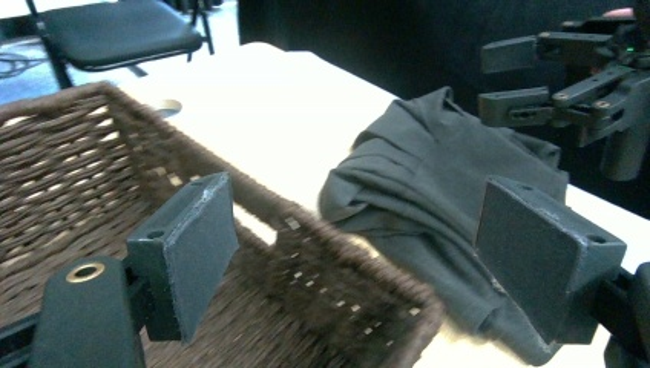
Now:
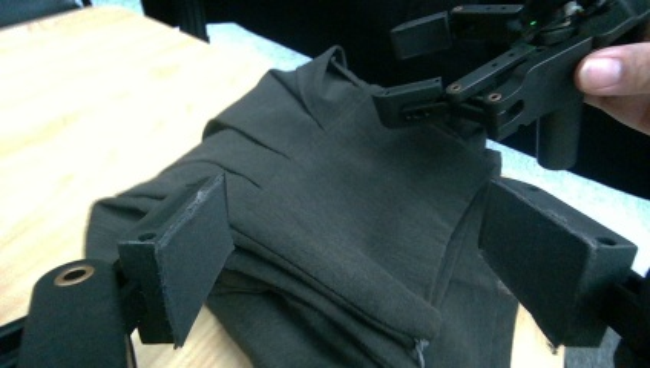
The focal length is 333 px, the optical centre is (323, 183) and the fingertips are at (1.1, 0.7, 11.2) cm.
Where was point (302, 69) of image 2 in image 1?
[422, 101]
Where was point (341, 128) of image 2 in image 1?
[452, 143]
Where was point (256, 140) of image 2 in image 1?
[397, 146]
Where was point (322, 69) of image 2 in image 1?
[440, 102]
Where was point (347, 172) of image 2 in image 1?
[457, 174]
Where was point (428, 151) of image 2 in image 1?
[515, 165]
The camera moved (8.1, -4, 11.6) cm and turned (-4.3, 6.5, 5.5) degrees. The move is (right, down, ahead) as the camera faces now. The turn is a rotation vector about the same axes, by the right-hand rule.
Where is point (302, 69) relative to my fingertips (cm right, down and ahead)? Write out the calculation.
Same point in image 1: (422, 101)
Lens distortion: small
Corrected for the turn = (422, 101) rotated by (4.3, -6.5, -5.5) degrees = (374, 69)
Parallax in x = 374 - 302 = 72 px
Pixels from centre = 374 - 323 = 51 px
Depth = (focal length · move right - pixels from centre · move ahead) / parallax = (333 · 8.1 - 51 · 11.6) / 72 = (2697.3 - 591.6) / 72 = 2105.7 / 72 = 29.2 cm
Right of the camera = (x - centre x) · depth / focal length = (302 - 323) · 29.2 / 333 = -1.8 cm
Down from the camera = (y - centre y) · depth / focal length = (69 - 183) · 29.2 / 333 = -10.0 cm
From the fingertips = (right, down, depth) - fingertips = (-1.8, -10.0, 29.2) - (1.1, 0.7, 11.2) = (-2.9, -10.7, 18.0) cm
Between the fingers? no
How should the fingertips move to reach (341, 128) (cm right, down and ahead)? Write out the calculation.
Same point in image 1: (452, 143)
Lens distortion: small
Corrected for the turn = (452, 143) rotated by (4.3, -6.5, -5.5) degrees = (406, 109)
Parallax in x = 406 - 341 = 65 px
Pixels from centre = 406 - 323 = 83 px
Depth = (focal length · move right - pixels from centre · move ahead) / parallax = (333 · 8.1 - 83 · 11.6) / 65 = (2697.3 - 962.8) / 65 = 1734.5 / 65 = 26.7 cm
Right of the camera = (x - centre x) · depth / focal length = (341 - 323) · 26.7 / 333 = 1.4 cm
Down from the camera = (y - centre y) · depth / focal length = (128 - 183) · 26.7 / 333 = -4.4 cm
From the fingertips = (right, down, depth) - fingertips = (1.4, -4.4, 26.7) - (1.1, 0.7, 11.2) = (0.3, -5.1, 15.5) cm
Between the fingers? no
